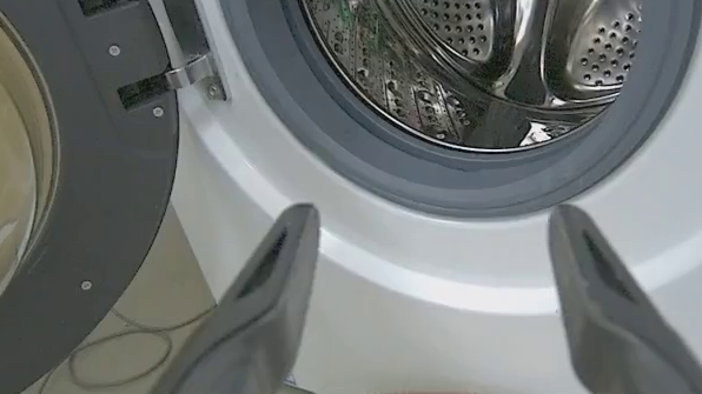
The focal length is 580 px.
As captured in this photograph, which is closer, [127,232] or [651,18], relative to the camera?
[651,18]

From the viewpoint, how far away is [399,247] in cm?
50.8

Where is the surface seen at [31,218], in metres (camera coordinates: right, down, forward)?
(-0.225, 0.015, 0.435)

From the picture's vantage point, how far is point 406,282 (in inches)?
20.16

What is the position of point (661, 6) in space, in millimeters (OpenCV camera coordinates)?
(166, -103, 291)

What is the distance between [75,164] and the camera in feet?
1.487

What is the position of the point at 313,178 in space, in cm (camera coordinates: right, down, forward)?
(-3.2, -1.7, 52.0)

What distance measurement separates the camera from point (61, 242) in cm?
46.6

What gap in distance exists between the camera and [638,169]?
353 millimetres

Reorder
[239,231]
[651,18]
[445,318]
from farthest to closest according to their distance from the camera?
[239,231] → [445,318] → [651,18]

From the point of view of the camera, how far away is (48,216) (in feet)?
1.483

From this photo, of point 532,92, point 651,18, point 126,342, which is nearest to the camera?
point 651,18

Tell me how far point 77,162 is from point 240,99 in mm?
136

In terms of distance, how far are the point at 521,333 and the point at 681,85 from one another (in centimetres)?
23.6

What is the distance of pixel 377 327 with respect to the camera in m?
0.559

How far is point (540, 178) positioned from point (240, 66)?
260 millimetres

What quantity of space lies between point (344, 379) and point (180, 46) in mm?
383

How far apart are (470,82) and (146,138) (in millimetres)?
460

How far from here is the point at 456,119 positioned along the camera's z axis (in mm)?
756

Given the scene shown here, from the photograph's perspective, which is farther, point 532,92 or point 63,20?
point 532,92

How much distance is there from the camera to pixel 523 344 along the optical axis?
0.466 metres

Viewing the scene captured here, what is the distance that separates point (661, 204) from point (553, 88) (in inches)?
16.42

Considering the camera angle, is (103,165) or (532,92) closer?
(103,165)
